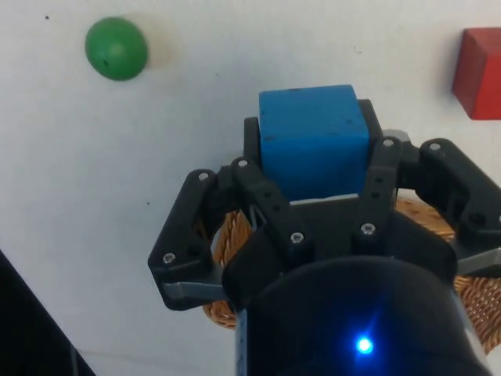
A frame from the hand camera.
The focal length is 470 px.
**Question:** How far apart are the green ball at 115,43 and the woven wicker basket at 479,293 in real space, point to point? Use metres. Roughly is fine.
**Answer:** Approx. 0.41 m.

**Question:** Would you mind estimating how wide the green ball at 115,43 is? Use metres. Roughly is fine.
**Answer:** Approx. 0.04 m.

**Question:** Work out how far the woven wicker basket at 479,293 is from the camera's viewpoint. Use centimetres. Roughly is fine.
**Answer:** Approx. 49 cm.

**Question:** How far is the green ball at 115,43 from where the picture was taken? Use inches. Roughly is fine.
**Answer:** Approx. 13 in.

